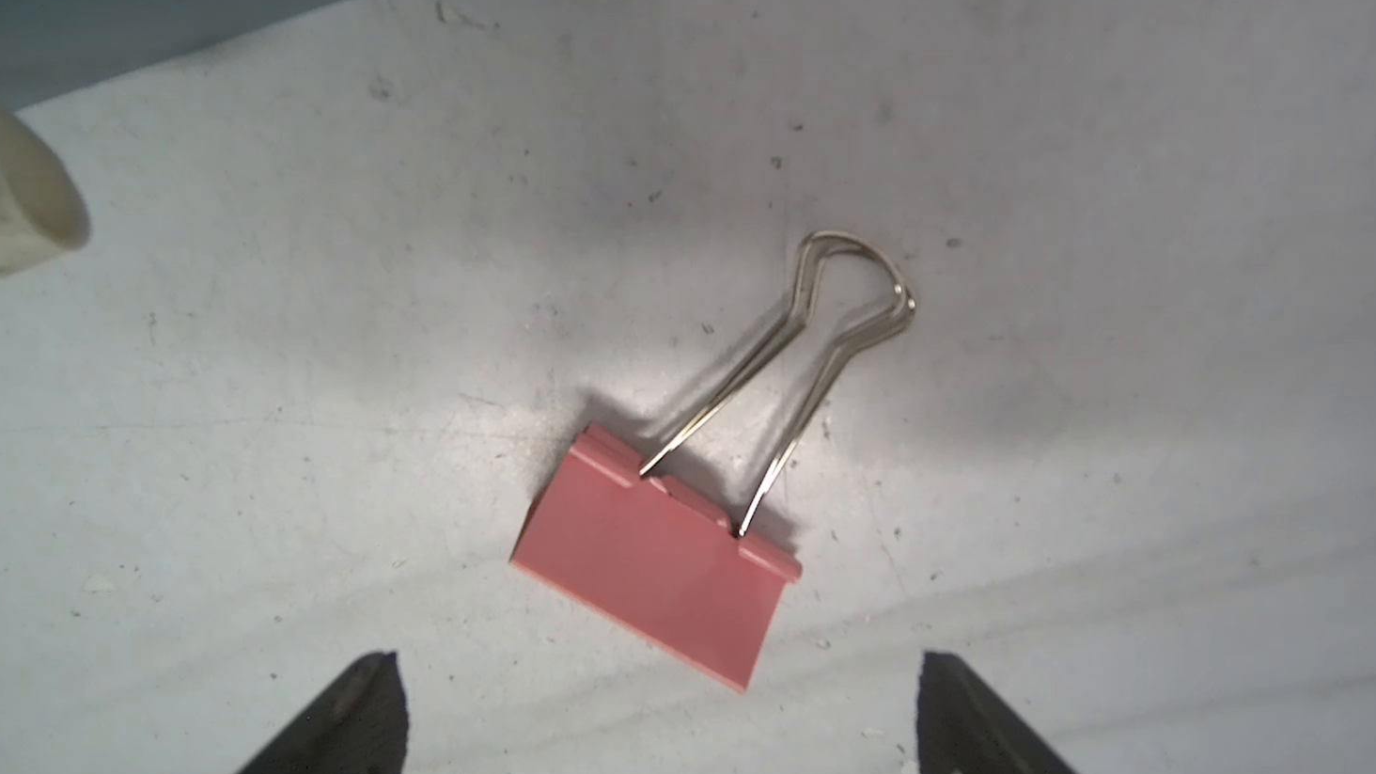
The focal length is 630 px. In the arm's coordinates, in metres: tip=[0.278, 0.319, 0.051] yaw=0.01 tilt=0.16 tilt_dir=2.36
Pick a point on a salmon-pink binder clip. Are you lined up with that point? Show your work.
Salmon-pink binder clip: at (629, 542)
Going straight down, the gripper lands at: (681, 567)
Error right in the picture ≈ -0.010 m
Error up in the picture ≈ 0.005 m
Picture right, in the arm's axes = (cos(yaw), sin(yaw)) = (cos(0.01), sin(0.01)) = (1.000, 0.010)
Picture up, in the arm's axes = (-sin(yaw), cos(yaw)) = (-0.010, 1.000)
Move = error right × picture right + error up × picture up = -0.010 × (1.000, 0.010) + 0.005 × (-0.010, 1.000) = (-0.010, 0.005) m
Target = tip + move = (0.278, 0.319) + (-0.010, 0.005) = (0.268, 0.324) m
Distance to move = √((-0.010)² + 0.005²) = 0.011 m
Lined up (within 0.02 m)? 0.011 < 0.02, so yes
